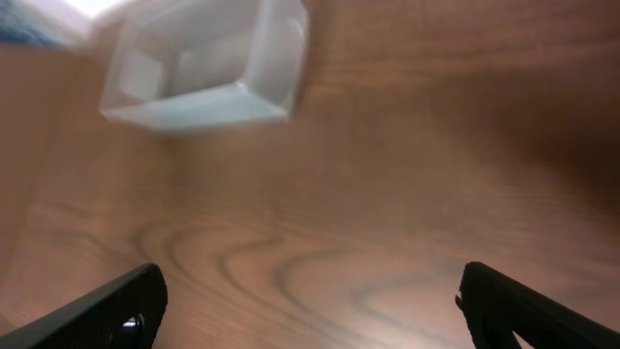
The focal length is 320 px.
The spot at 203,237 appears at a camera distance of 43.3 cm.
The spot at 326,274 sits 32.6 cm from the camera.
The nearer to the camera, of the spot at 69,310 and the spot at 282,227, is the spot at 69,310.
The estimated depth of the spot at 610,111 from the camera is 23.8 cm.
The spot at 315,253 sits 33.9 cm from the camera.
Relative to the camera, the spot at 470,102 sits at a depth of 29.5 cm.
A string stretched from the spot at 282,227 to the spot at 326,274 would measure 7.8 cm.
